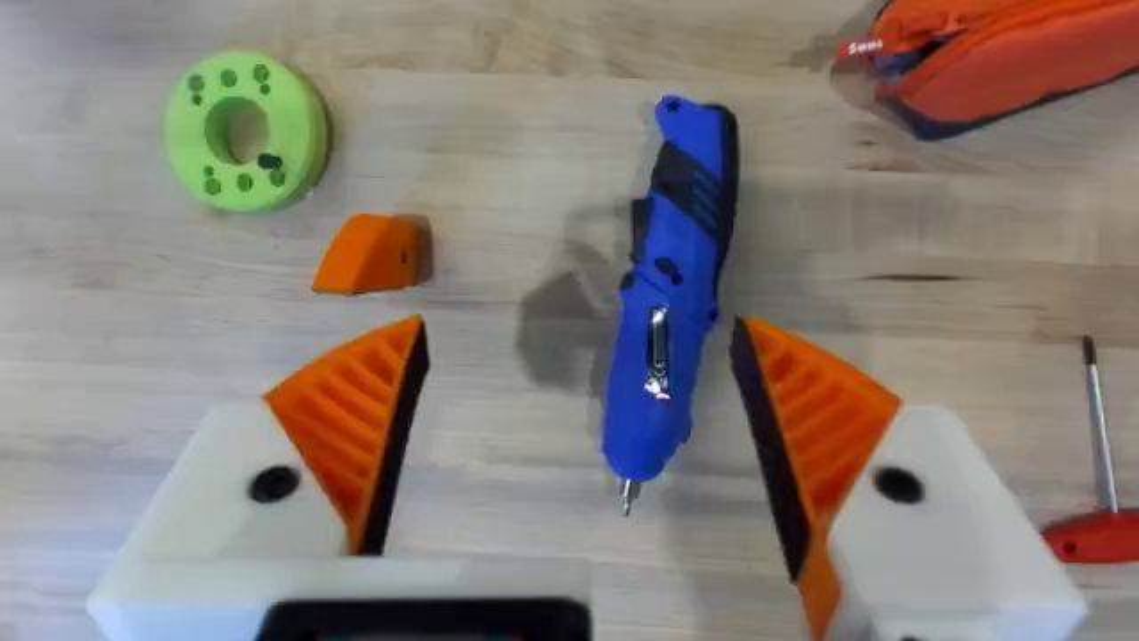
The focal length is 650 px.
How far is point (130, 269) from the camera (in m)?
0.39
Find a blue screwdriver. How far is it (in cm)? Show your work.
Position in the image: (668, 303)
Opposite edges: (629, 510), (703, 104)
Span in the image = √((703 - 629)² + (510 - 104)²) = 413 px
Real span ≈ 22.6 cm
Distance = focal length · real span / span in the image = 650 · 22.6 / 413 = 35.6 cm
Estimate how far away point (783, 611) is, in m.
0.39
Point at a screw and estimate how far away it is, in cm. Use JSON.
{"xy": [269, 164], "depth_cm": 35.6}
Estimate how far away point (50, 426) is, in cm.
40.5
